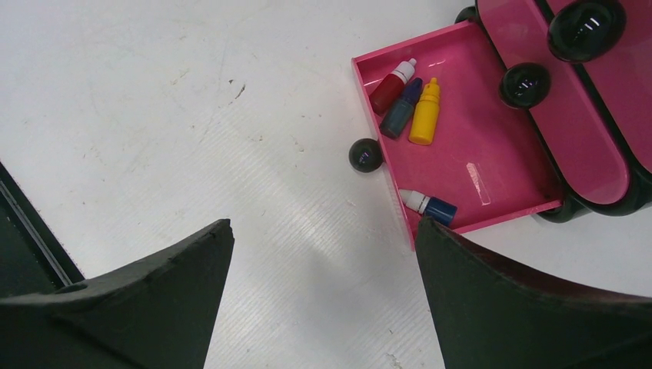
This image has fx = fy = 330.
I want to know how far the shallow glossy pink plastic drawer @ (492, 115) is from the round black knob @ (365, 154). Roughly is fine. Reply in plain English. -> Looks like 124mm.
How far away does the shallow glossy pink plastic drawer sit from the point where this was shot? Roughly is fine. Reply in plain English. -> I'd estimate 299mm.
Would you mind estimating how wide the round black knob is? Roughly is fine. Reply in plain English. -> I'd estimate 29mm.
Looking at this photo, what's the depth of the round black knob? Roughly is fine. Reply in plain English. -> Estimated at 283mm.
